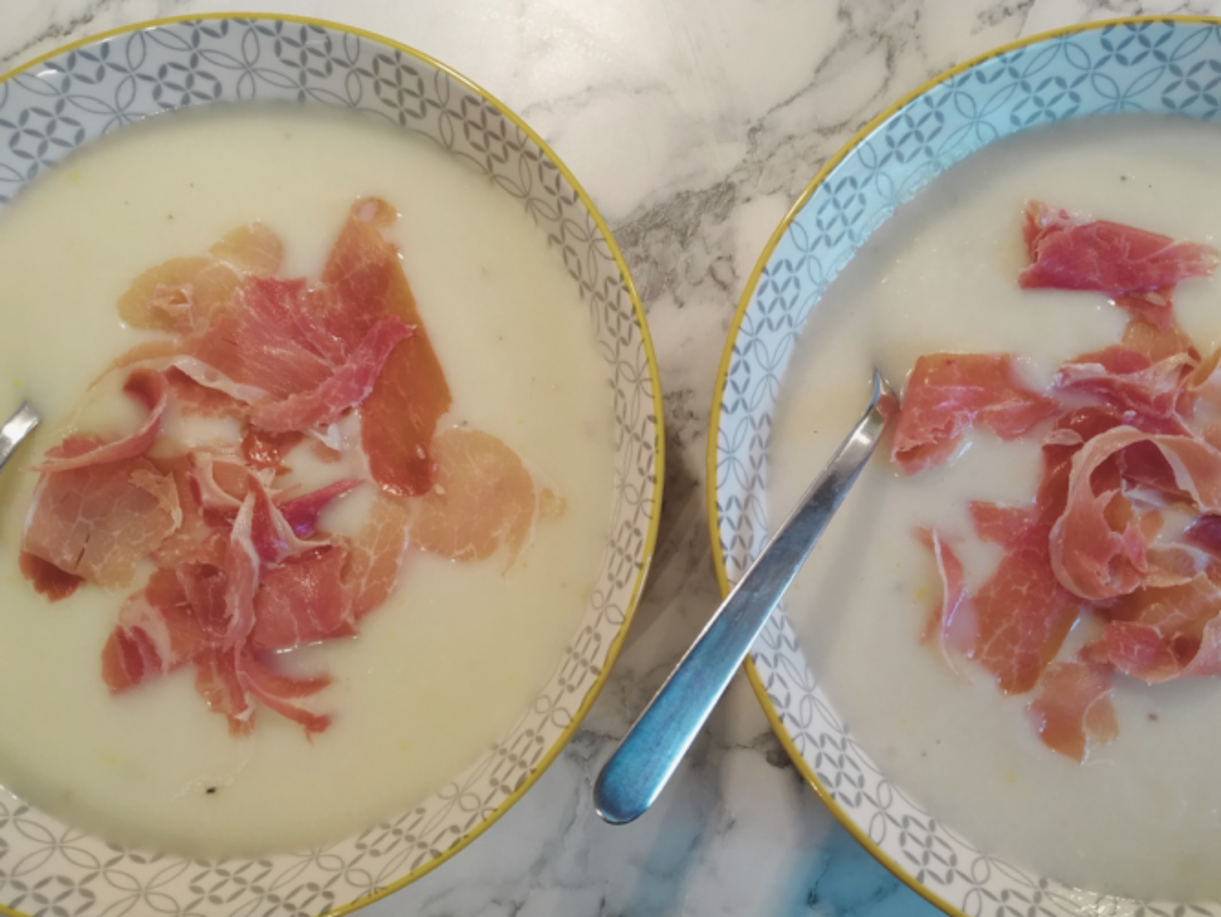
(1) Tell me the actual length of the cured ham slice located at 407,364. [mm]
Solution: 82 millimeters
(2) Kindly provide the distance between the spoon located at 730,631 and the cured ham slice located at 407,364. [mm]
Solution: 117 millimeters
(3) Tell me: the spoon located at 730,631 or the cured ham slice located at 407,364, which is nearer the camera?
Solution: The spoon
